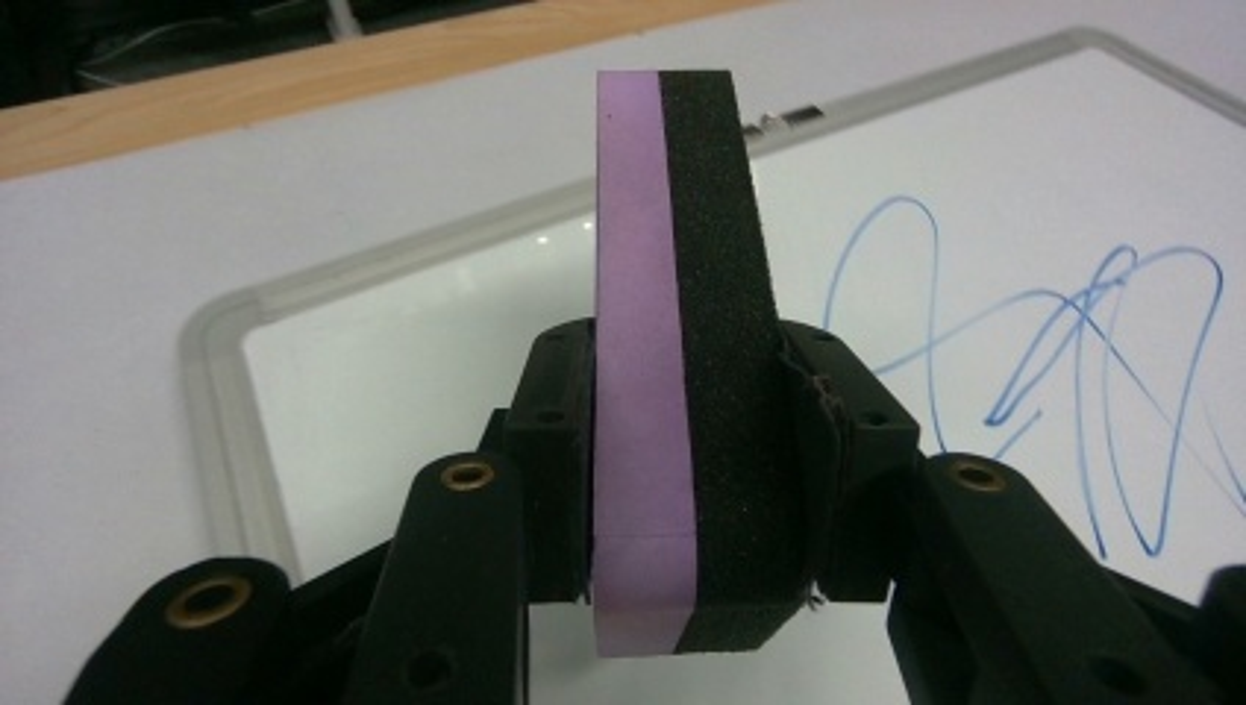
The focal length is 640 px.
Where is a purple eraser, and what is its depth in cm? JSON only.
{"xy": [642, 447], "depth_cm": 8.2}
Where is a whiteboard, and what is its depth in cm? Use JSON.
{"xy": [1006, 221], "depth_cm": 24.6}
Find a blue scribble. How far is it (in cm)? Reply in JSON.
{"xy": [1082, 312], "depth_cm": 22.0}
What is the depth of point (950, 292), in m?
0.223
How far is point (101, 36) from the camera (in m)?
1.477
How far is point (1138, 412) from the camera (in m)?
0.196
